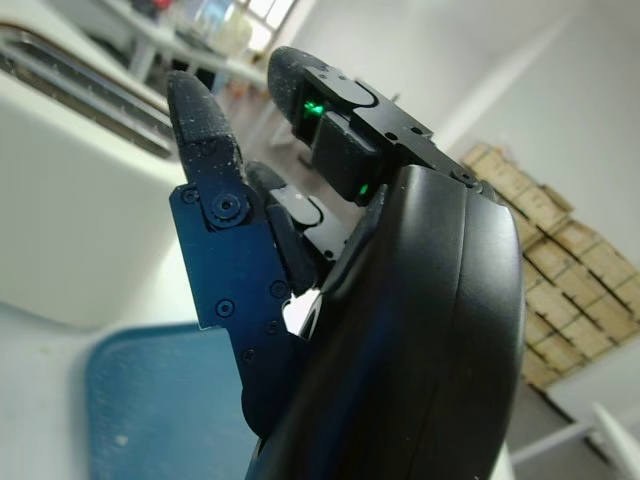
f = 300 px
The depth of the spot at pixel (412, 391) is 4.8 centimetres.
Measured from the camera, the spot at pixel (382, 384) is 4.9 centimetres away.
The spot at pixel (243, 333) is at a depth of 6.8 centimetres.
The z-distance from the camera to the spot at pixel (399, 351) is 5.0 centimetres.
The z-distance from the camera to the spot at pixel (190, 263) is 7.1 centimetres.
